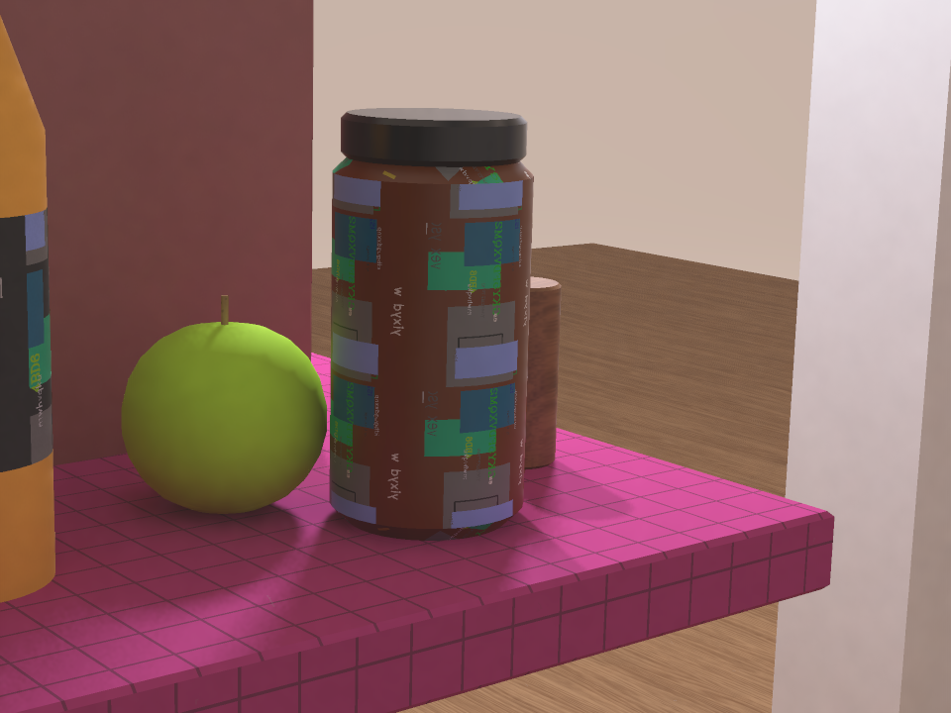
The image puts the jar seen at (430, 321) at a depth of 575 mm.
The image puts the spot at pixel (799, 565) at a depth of 636 mm.
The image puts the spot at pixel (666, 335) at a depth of 5212 mm.
